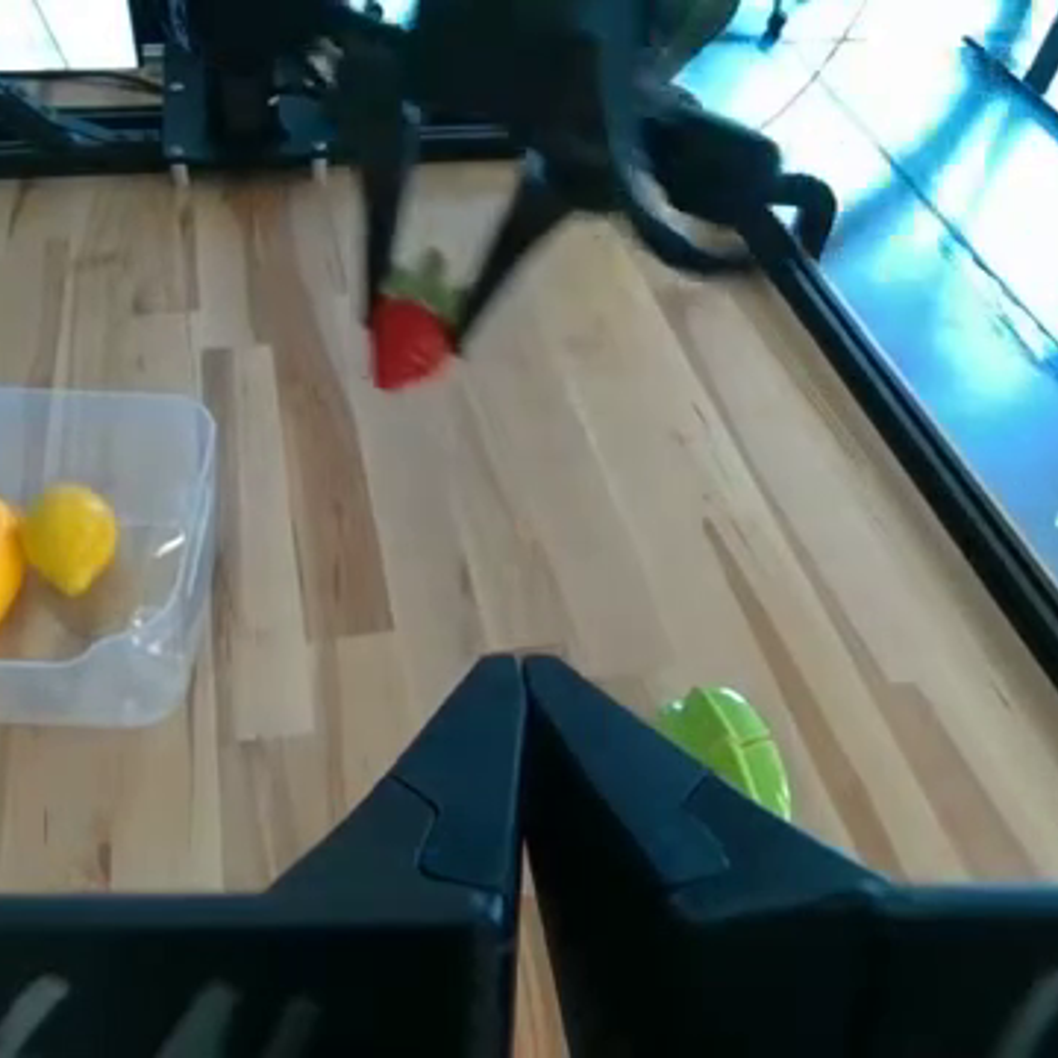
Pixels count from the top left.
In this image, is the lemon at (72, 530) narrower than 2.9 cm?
Nope

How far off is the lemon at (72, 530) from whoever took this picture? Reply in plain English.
The estimated depth of the lemon at (72, 530) from the camera is 44.9 cm.

